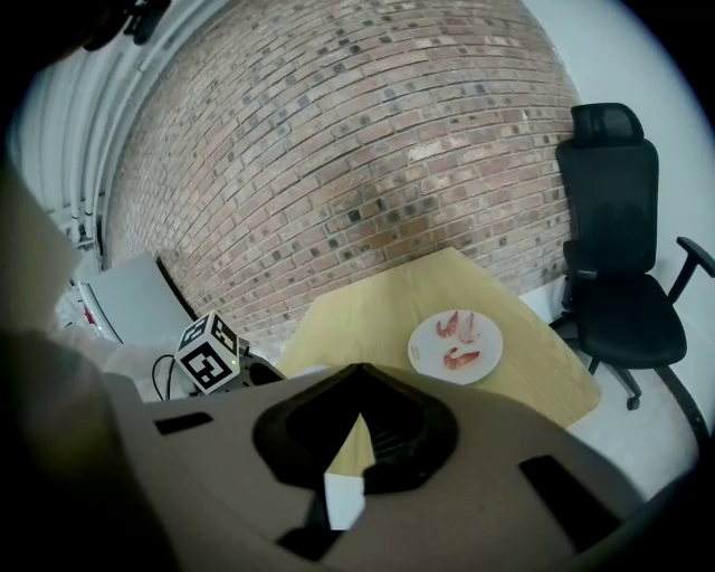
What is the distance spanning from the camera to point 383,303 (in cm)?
46.9

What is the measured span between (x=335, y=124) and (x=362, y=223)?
369 millimetres

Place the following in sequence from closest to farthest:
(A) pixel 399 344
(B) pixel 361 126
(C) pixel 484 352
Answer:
(C) pixel 484 352
(A) pixel 399 344
(B) pixel 361 126

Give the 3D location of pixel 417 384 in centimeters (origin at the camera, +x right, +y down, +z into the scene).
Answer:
(3.0, 5.3, 7.4)

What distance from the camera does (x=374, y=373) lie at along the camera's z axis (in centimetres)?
9.0

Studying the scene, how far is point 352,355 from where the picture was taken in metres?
0.343

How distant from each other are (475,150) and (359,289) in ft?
2.198

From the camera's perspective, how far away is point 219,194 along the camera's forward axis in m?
0.580

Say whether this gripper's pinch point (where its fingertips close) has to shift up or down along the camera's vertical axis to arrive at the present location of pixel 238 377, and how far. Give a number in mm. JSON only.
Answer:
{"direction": "down", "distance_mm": 86}

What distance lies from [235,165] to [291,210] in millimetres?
332

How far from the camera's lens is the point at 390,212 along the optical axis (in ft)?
1.878

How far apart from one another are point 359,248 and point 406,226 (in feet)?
0.644

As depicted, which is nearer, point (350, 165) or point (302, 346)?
point (302, 346)

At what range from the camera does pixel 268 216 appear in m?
0.613

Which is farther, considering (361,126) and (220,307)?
(220,307)

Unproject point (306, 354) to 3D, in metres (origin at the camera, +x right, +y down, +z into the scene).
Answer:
(-0.138, 0.196, 0.412)

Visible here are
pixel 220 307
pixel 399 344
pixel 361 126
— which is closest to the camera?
pixel 399 344

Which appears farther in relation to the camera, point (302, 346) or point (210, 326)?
point (302, 346)

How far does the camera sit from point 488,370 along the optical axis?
0.177 m

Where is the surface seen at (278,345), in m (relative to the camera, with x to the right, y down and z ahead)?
(-0.509, 0.415, 0.971)

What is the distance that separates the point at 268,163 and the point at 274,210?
7.31 inches

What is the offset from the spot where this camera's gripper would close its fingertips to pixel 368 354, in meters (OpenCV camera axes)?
(0.026, 0.099, 0.220)

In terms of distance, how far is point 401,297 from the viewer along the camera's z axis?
453 mm

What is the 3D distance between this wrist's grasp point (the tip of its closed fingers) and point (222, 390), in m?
0.199

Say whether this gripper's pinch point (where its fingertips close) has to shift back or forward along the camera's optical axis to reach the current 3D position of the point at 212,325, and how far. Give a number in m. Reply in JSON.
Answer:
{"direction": "forward", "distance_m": 0.066}

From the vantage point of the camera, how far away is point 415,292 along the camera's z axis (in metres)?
0.446

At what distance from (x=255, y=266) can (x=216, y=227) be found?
286 millimetres
